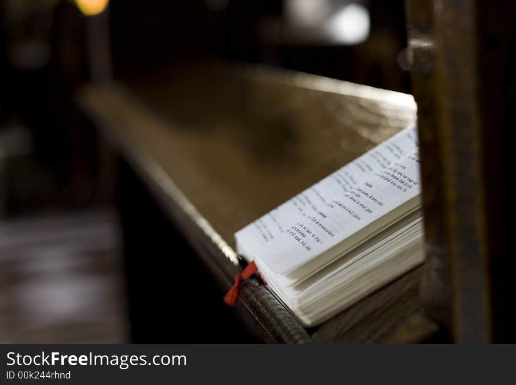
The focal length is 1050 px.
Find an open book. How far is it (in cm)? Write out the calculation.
Pixel: (342, 233)
Edge pixels: (272, 289), (418, 170)
Span in the image = sqrt((418 - 272)^2 + (289 - 170)^2) = 188 px
Physical span: about 14.0 cm
Depth = focal length * physical span / span in the image = 1050 * 14.0 / 188 = 78.2 cm
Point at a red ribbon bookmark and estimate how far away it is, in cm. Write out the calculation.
Pixel: (237, 282)
Edge pixels: (226, 303), (254, 261)
Span in the image = sqrt((254 - 226)^2 + (303 - 261)^2) = 50 px
Physical span: about 4.0 cm
Depth = focal length * physical span / span in the image = 1050 * 4.0 / 50 = 84.0 cm
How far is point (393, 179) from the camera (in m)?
0.806
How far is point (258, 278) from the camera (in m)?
0.847
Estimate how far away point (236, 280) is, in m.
0.847
